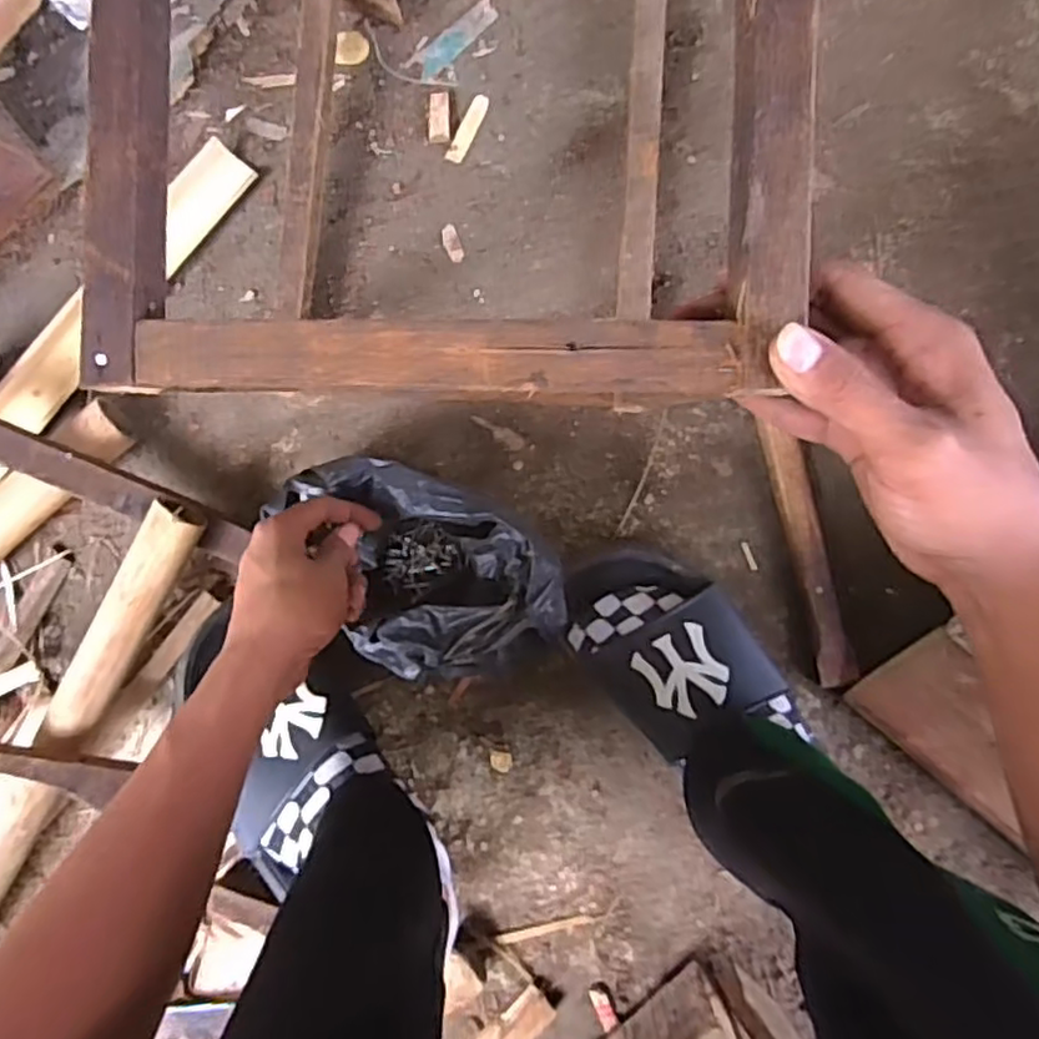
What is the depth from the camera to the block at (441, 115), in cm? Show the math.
Edge pixels: (440, 91), (440, 145)
Actual size across the line of sight ~ 4.4 cm
Size in the image = 145 - 91 = 54 px
Focal length ~ 760 px
Distance = focal length * actual size / size in the image = 760 * 4.4 / 54 = 61.9 cm
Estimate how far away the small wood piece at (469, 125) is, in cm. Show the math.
Edge pixels: (485, 95), (451, 163)
Actual size across the line of sight ~ 6.2 cm
Size in the image = sqrt((485 - 451)**2 + (163 - 95)**2) = 76 px
Distance = focal length * actual size / size in the image = 760 * 6.2 / 76 = 62.0 cm
